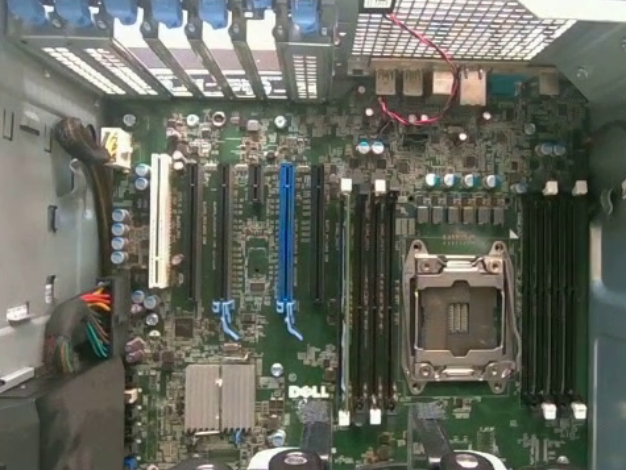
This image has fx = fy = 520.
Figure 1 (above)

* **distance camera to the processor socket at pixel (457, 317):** 35.0 cm
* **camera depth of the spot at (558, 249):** 35.1 cm
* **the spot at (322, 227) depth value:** 35.0 cm
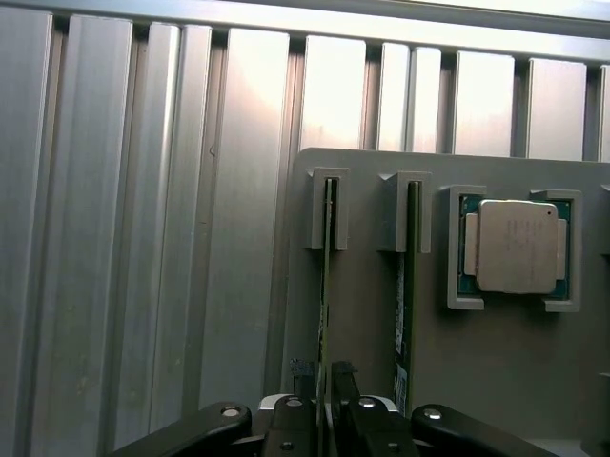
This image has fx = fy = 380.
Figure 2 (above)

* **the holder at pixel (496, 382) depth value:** 18.4 cm
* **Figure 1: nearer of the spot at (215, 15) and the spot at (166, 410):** the spot at (215, 15)
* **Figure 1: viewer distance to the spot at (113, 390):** 31.6 cm
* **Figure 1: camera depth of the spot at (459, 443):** 35.2 cm
